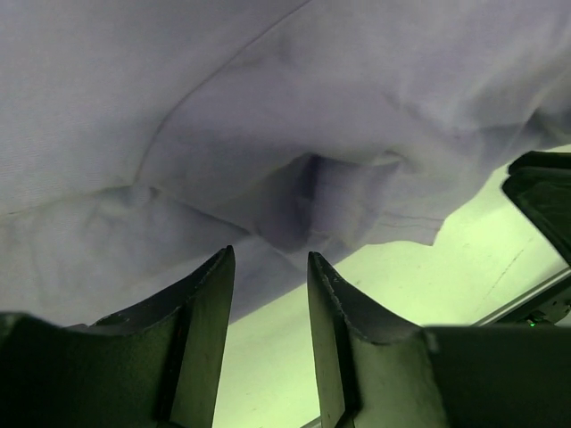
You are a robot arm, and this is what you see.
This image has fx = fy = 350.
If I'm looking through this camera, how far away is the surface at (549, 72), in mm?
170 mm
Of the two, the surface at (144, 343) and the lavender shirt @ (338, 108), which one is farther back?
The lavender shirt @ (338, 108)
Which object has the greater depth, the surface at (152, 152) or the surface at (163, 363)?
The surface at (152, 152)
